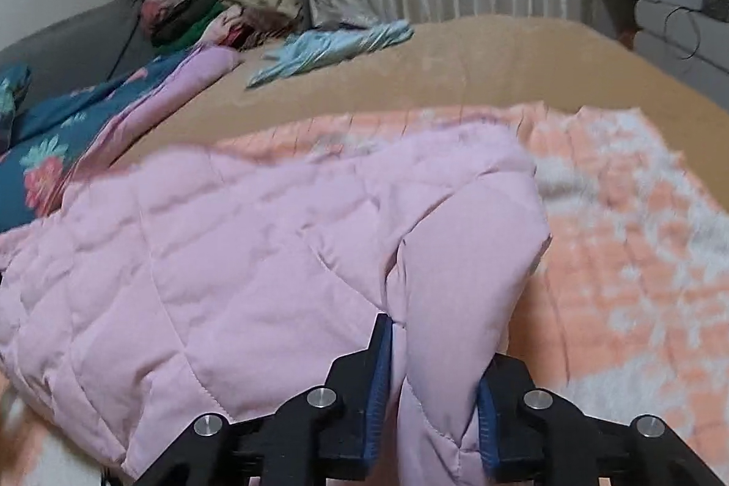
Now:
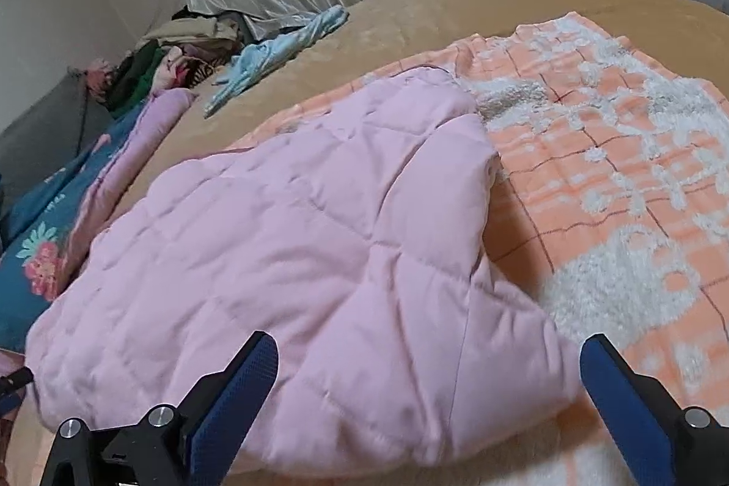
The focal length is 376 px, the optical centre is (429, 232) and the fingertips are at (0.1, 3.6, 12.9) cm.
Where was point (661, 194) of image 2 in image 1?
[680, 329]
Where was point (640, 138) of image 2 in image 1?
[675, 266]
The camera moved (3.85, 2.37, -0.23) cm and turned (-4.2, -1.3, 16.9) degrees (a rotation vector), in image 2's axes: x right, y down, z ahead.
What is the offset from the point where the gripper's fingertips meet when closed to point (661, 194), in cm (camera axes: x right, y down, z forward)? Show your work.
Same point in image 1: (680, 329)
Lens distortion: too large to triangulate
Estimated depth ≈ 22.1 cm
Right of the camera ≈ 16.0 cm
Down from the camera ≈ -2.6 cm
From the fingertips = (right, down, depth) − fingertips = (16.0, -2.6, 22.1) − (0.1, 3.6, 12.9) = (15.9, -6.2, 9.2) cm
Between the fingers? no
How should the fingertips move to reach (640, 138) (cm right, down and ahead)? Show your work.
Same point in image 1: (675, 266)
Lens distortion: too large to triangulate
Estimated depth ≈ 26.4 cm
Right of the camera ≈ 17.3 cm
Down from the camera ≈ -7.7 cm
From the fingertips = (right, down, depth) − fingertips = (17.3, -7.7, 26.4) − (0.1, 3.6, 12.9) = (17.2, -11.3, 13.5) cm
Between the fingers? no
